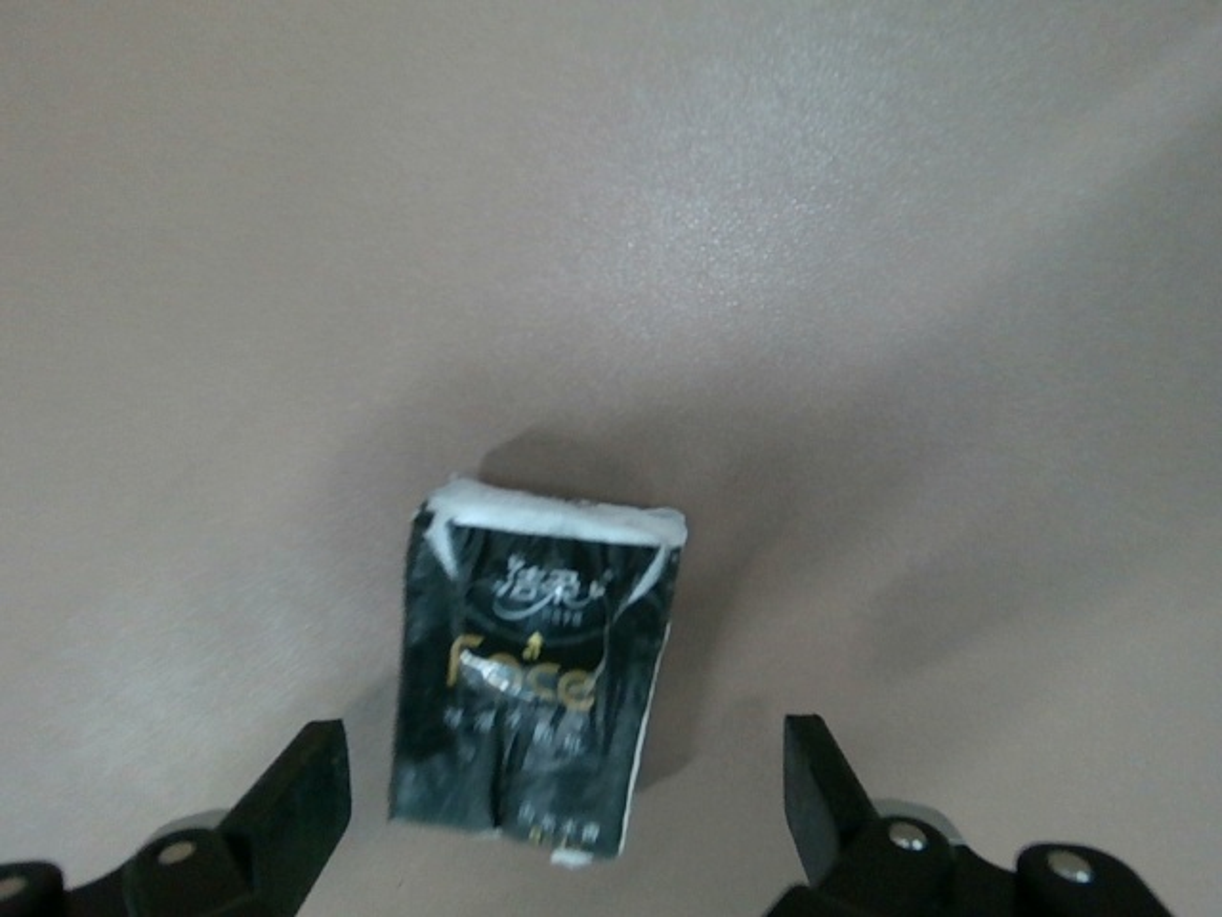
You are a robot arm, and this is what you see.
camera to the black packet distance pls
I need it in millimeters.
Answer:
150
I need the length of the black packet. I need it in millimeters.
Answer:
73
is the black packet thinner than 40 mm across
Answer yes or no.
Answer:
No.
